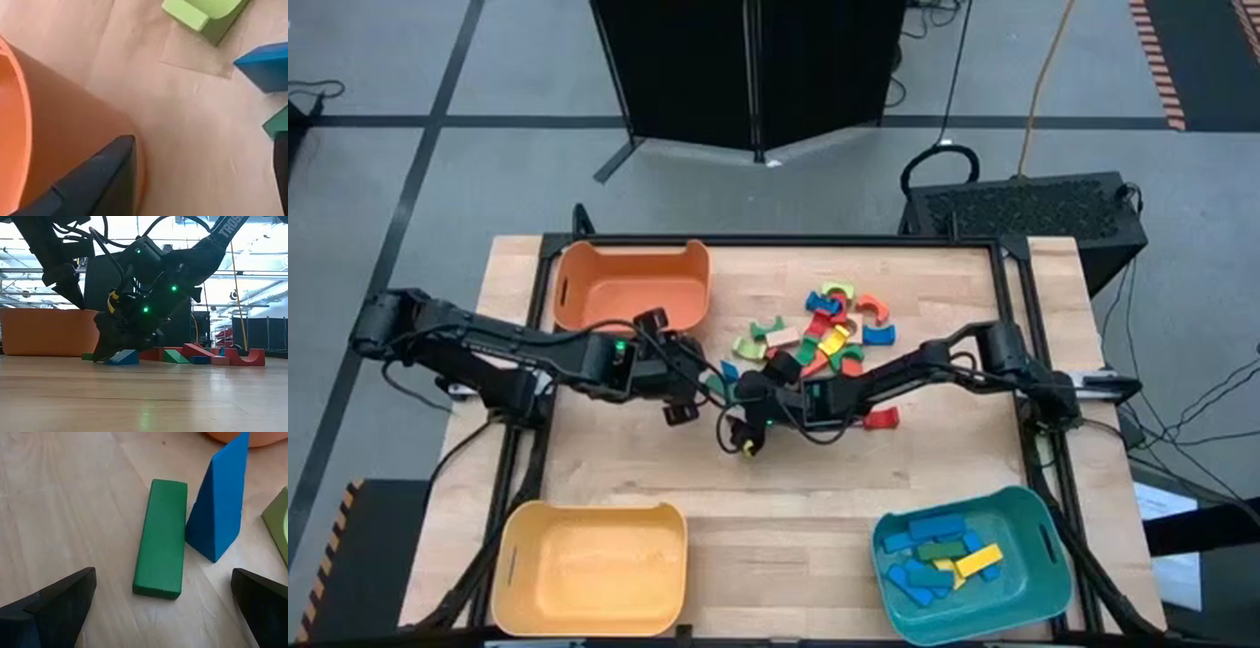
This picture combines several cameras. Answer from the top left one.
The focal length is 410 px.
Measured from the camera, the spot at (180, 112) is 24 cm away.
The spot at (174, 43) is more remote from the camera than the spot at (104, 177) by 17 cm.
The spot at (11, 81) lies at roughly 28 cm from the camera.
